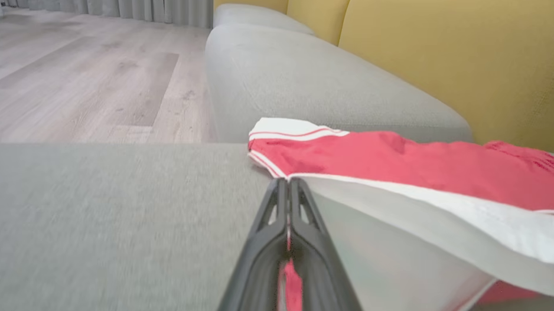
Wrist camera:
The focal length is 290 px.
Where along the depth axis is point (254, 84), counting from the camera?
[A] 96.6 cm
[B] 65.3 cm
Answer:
[B]
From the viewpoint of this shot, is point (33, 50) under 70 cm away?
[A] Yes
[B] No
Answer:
[B]
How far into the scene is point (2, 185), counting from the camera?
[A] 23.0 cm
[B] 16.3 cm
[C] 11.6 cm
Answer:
[A]
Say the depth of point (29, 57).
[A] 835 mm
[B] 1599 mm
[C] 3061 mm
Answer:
[B]
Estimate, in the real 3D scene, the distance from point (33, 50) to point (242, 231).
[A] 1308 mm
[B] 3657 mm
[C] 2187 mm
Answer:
[C]
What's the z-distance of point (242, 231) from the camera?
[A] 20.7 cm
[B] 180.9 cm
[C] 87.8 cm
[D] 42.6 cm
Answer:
[A]
